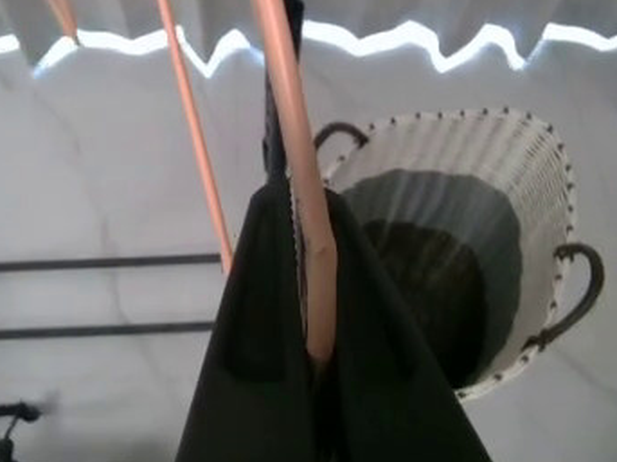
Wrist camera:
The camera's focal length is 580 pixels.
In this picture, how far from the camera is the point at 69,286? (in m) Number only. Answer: 1.130
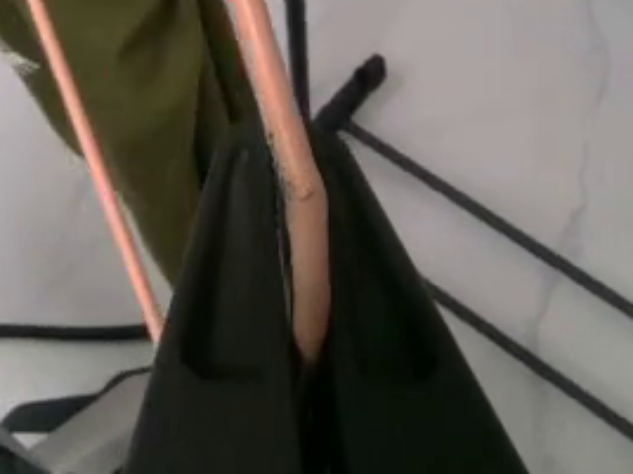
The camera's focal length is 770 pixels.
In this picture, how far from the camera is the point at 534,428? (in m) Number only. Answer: 1.064
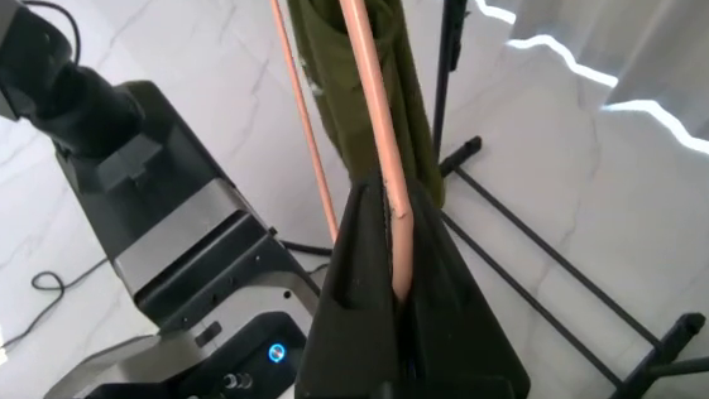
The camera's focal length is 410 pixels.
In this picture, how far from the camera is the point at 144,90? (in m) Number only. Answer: 0.513
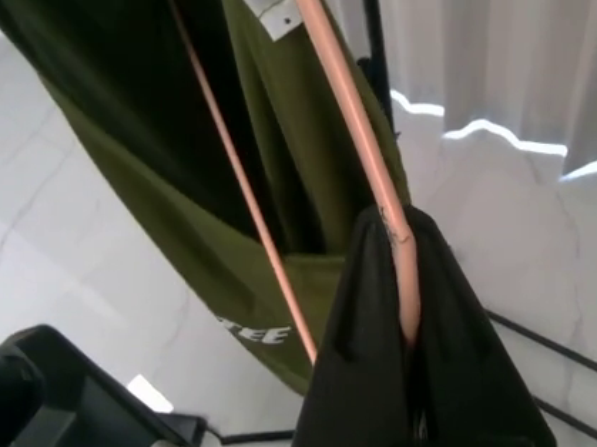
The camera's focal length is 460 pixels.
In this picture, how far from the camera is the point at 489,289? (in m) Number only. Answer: 1.163
